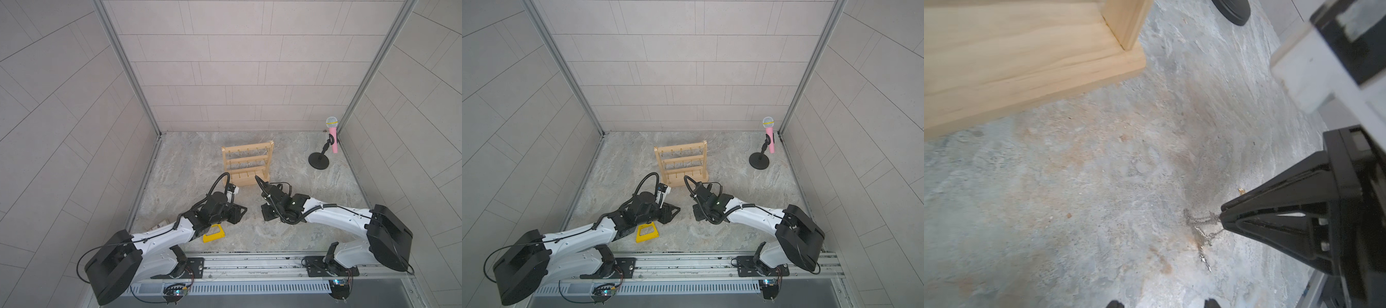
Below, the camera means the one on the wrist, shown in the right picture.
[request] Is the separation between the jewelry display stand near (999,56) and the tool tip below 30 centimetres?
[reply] Yes.
